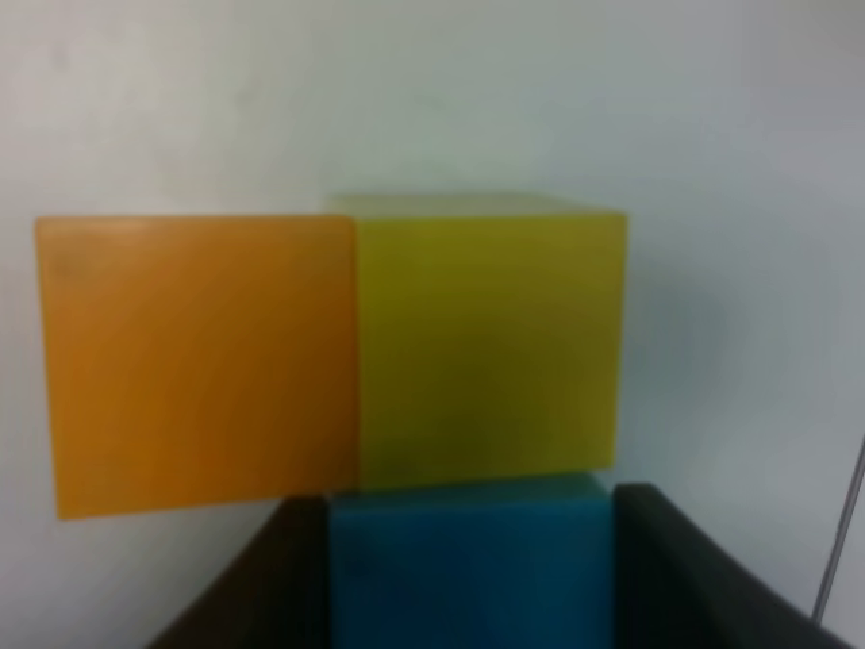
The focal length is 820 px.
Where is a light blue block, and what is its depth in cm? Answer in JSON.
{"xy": [500, 564], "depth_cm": 11.8}
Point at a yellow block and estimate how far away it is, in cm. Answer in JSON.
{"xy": [491, 294], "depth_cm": 11.6}
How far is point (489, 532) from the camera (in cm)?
11.7
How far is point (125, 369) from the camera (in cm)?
10.8
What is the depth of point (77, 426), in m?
0.108
